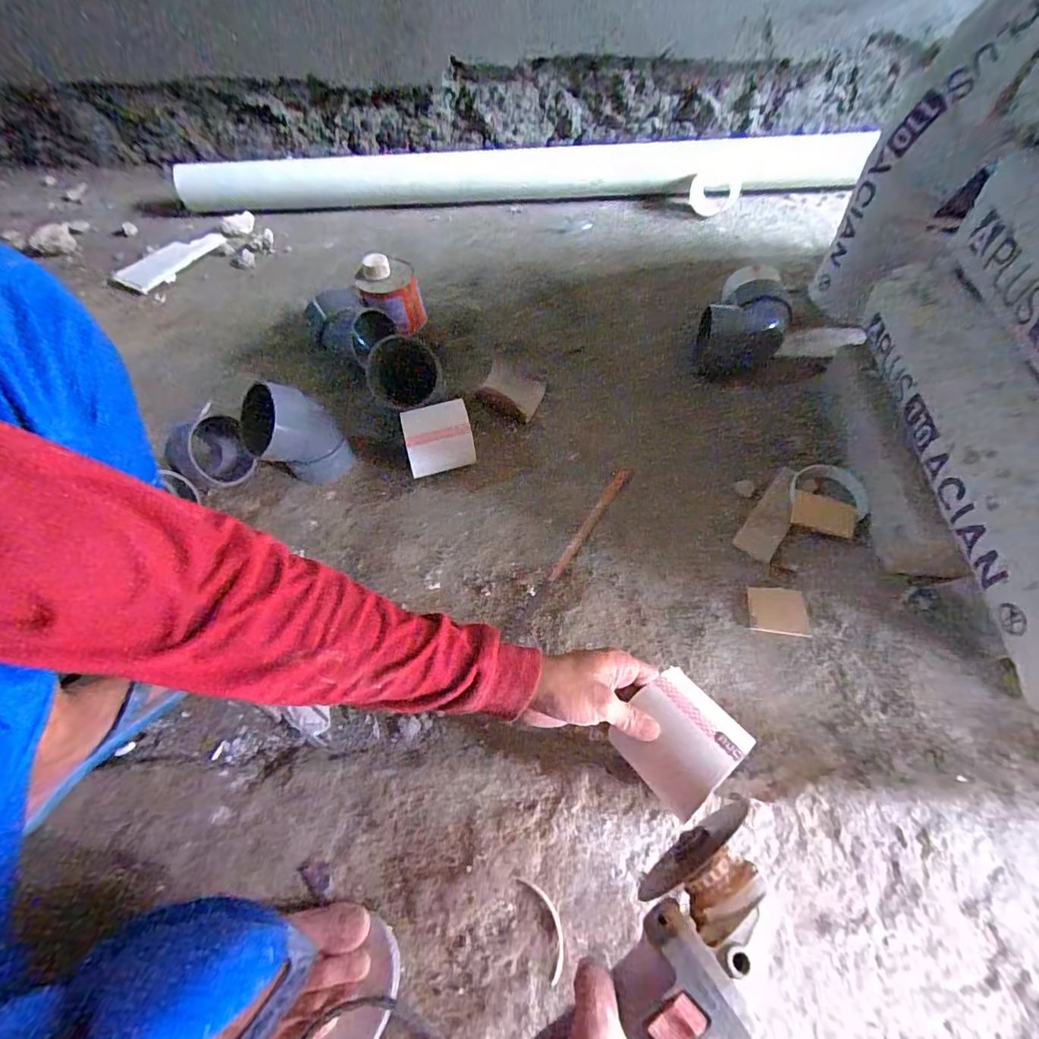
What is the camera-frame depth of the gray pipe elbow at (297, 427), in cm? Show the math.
Opposite edges: (241, 407), (354, 461)
True size across the line of sight ≈ 16.5 cm
Size in pixels = √((354 − 241)² + (461 − 407)²) = 125 px
Focal length ≈ 490 px
Distance from the camera = focal length × true size / size in pixels = 490 × 16.5 / 125 = 64.7 cm
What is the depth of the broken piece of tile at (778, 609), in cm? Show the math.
Opposite edges: (748, 612), (808, 612)
True size across the line of sight ≈ 6.8 cm
Size in pixels = 808 − 748 = 60 px
Distance from the camera = focal length × true size / size in pixels = 490 × 6.8 / 60 = 55.5 cm
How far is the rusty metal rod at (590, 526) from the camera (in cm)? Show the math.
Opposite edges: (625, 470), (549, 584)
True size across the line of sight ≈ 17.5 cm
Size in pixels = √((625 − 549)² + (584 − 470)²) = 137 px
Distance from the camera = focal length × true size / size in pixels = 490 × 17.5 / 137 = 62.6 cm
